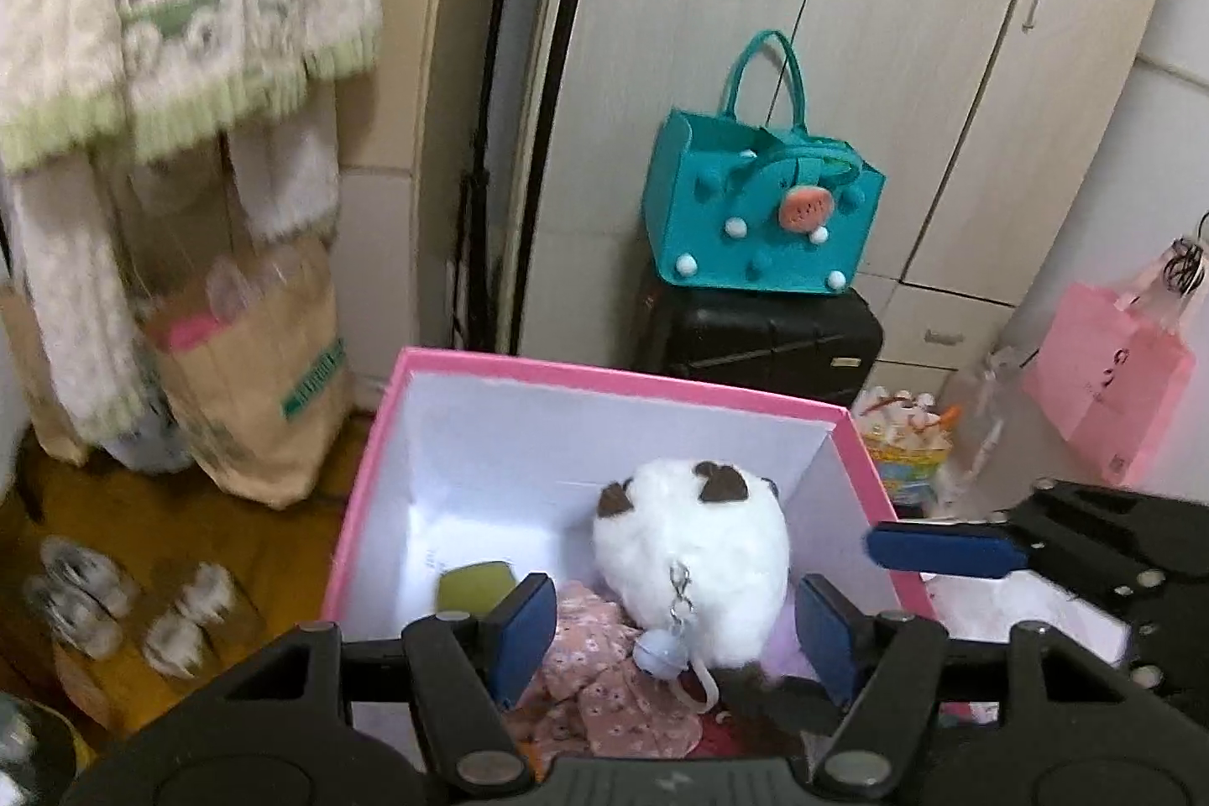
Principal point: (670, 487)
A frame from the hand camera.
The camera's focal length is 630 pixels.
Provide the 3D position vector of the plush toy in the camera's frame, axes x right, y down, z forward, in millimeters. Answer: [9, 44, 220]
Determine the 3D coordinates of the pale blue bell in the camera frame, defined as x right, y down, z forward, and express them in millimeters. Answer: [-6, 72, 207]
